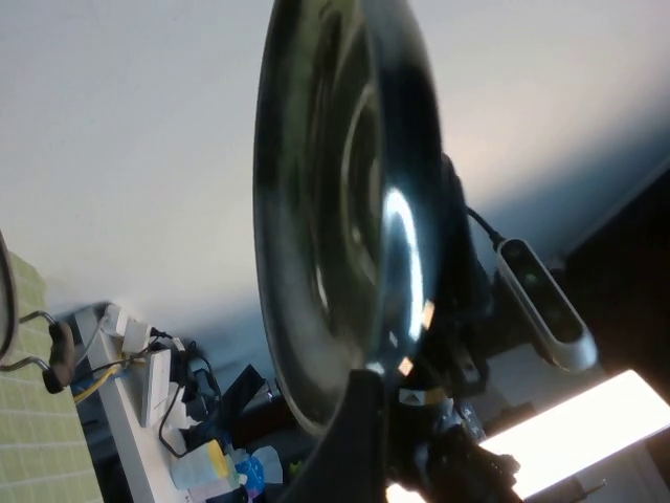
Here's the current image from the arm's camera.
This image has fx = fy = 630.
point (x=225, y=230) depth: 1076 mm.
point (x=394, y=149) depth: 161 mm.
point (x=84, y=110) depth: 725 mm.
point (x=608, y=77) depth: 1162 mm.
